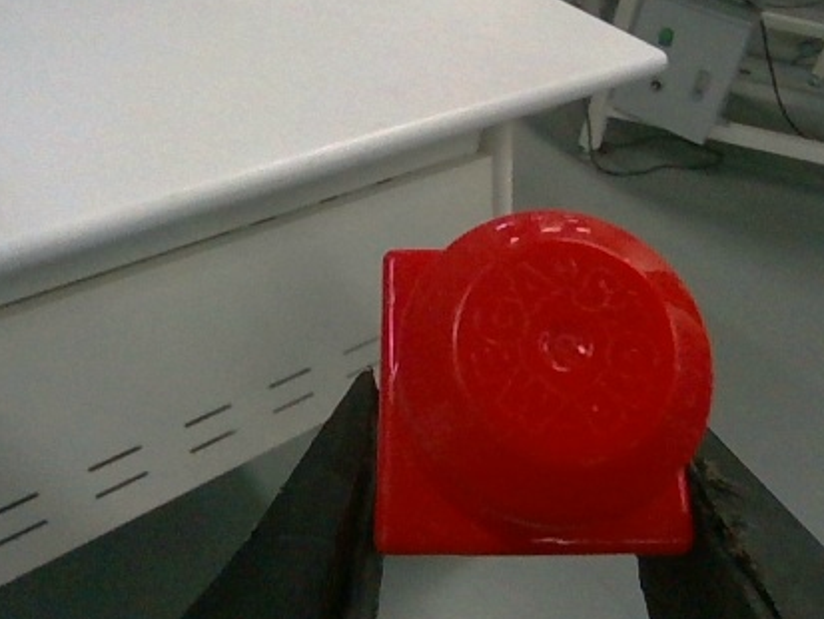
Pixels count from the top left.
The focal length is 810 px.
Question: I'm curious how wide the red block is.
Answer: approximately 0.032m

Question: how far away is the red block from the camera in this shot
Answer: approximately 0.068m

